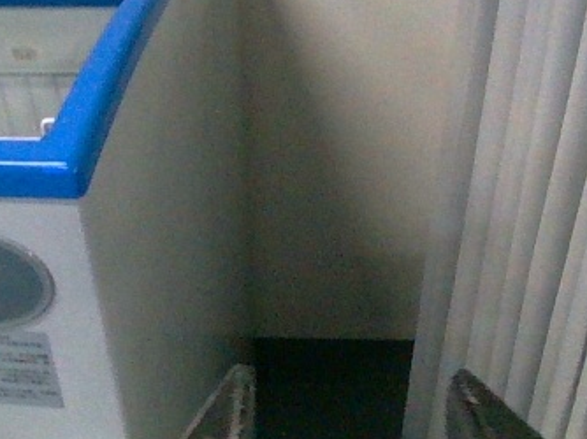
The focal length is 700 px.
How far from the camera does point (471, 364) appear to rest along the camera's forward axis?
790 millimetres

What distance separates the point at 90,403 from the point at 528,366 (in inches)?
16.22

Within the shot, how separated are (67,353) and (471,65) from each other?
485mm

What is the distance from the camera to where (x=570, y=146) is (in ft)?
1.848

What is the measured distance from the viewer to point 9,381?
0.520 m

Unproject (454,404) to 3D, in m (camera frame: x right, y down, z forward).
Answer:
(0.021, 0.024, 0.091)

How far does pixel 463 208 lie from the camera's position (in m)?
0.796

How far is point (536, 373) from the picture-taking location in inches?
26.52

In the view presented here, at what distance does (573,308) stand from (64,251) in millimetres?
407

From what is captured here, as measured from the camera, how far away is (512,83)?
26.23 inches

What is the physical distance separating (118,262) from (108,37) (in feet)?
0.589

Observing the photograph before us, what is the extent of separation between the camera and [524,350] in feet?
2.219

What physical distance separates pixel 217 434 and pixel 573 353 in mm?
566

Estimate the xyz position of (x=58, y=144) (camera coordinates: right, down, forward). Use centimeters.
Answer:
(-15.0, -4.8, 44.7)

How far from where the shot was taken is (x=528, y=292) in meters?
0.656

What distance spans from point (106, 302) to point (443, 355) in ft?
1.681

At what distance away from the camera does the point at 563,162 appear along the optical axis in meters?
0.577

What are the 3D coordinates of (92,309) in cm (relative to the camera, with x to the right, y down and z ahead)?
(-13.9, 6.3, 48.3)
